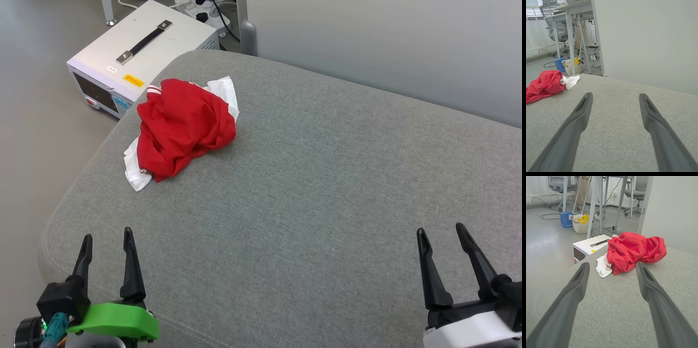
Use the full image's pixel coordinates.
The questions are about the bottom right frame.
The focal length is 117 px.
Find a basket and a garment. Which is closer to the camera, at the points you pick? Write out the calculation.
Basket: pixel (581, 225), depth ≈ 145.1 cm
Garment: pixel (634, 250), depth ≈ 33.3 cm
Depths: 33.3 < 145.1
Answer: garment
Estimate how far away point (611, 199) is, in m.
3.104
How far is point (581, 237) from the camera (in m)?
1.445
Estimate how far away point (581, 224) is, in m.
1.446
